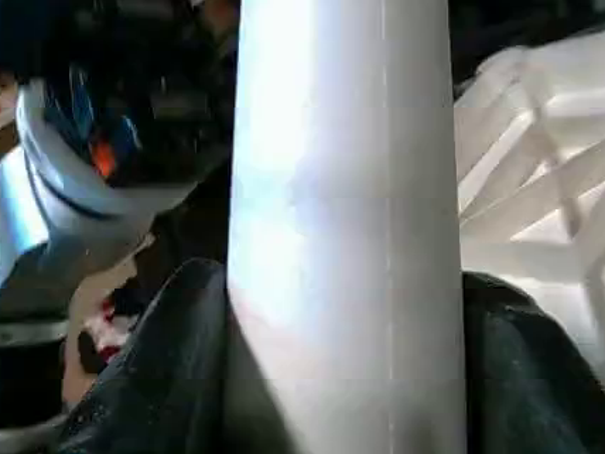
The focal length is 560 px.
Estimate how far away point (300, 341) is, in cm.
8.3
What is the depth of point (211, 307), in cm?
8.7
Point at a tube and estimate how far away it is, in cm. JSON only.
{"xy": [344, 420], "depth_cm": 7.9}
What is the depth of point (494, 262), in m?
0.368
